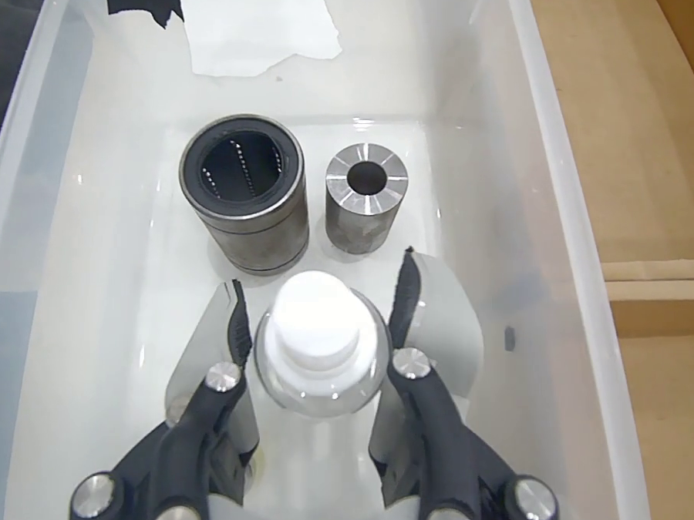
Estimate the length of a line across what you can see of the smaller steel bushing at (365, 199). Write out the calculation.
Real size: about 3.5 cm
Edge pixels: (325, 199), (402, 199)
Size in the image = 402 - 325 = 77 px
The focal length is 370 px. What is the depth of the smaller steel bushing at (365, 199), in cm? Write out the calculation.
Distance from the camera = focal length * real size / size in the image = 370 * 3.5 / 77 = 16.8 cm
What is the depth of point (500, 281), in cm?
15.3
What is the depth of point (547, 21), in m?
0.264
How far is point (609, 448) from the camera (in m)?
0.094
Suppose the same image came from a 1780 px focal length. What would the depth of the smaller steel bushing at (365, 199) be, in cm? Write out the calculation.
Distance from the camera = focal length * real size / size in the image = 1780 * 3.5 / 77 = 80.9 cm
